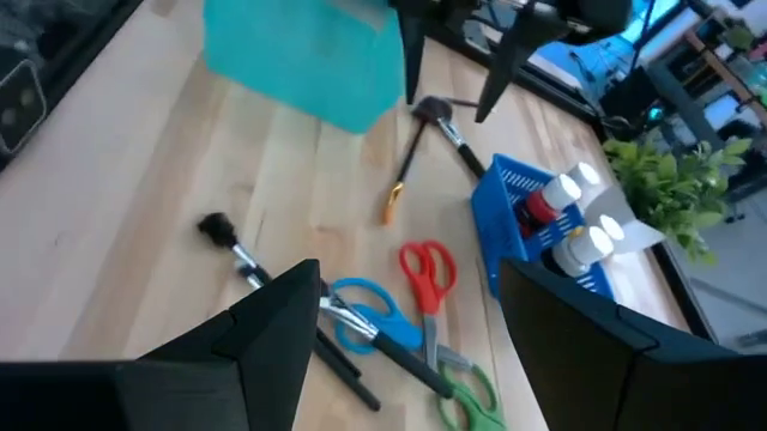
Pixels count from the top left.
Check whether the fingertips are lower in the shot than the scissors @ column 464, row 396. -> No.
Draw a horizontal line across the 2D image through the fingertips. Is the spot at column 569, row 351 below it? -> Yes.
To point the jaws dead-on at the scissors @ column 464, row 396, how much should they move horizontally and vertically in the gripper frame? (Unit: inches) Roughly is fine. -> Translate 2 in right and 7 in down.
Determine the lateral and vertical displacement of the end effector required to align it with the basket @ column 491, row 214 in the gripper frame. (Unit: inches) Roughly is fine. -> You'd move 4 in right and 3 in down.
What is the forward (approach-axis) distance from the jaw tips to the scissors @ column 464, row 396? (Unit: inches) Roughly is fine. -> The scissors @ column 464, row 396 are 5 in ahead.
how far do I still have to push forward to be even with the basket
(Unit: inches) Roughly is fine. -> 11 in in the pointing direction.
